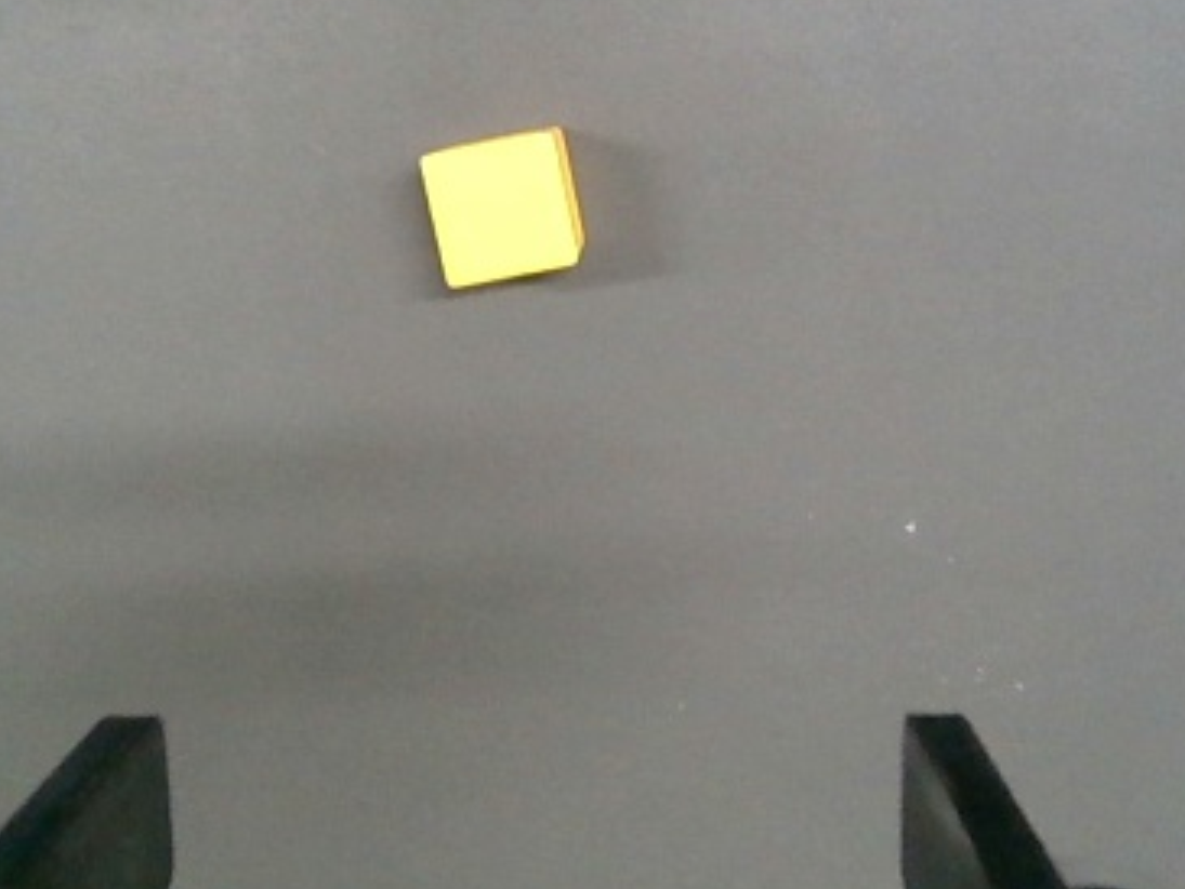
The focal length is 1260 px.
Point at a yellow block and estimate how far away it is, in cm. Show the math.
Position in the image: (501, 196)
Opposite edges: (432, 223), (572, 194)
Apparent span = √((572 − 432)² + (223 − 194)²) = 143 px
Actual span ≈ 5.2 cm
Depth = focal length × actual span / apparent span = 1260 × 5.2 / 143 = 45.8 cm
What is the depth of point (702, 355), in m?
0.519
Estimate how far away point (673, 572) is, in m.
0.536
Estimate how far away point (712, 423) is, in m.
0.524
